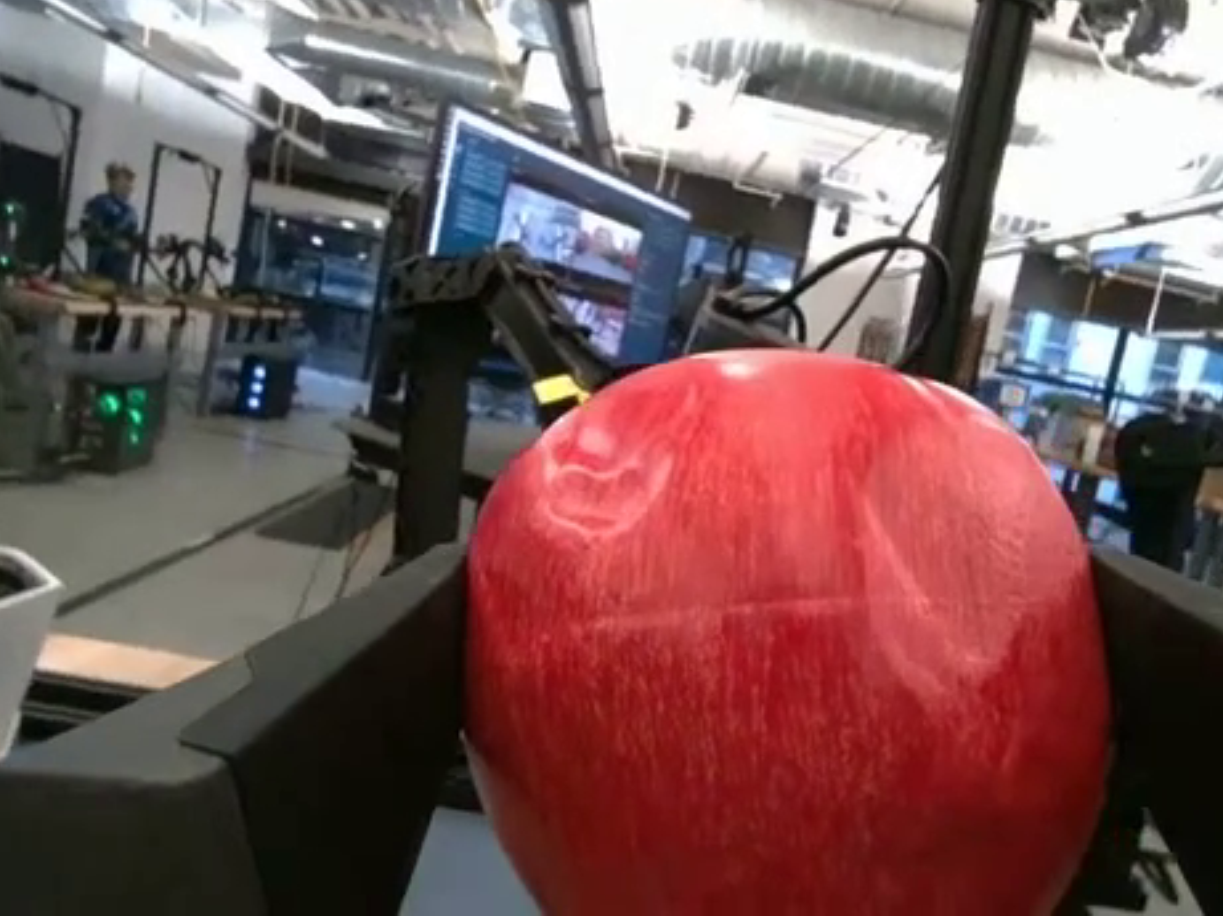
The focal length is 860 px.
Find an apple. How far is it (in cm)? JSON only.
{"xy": [786, 635], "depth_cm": 8.1}
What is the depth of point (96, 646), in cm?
78.5
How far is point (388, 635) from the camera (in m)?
0.081
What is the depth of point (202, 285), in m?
5.307
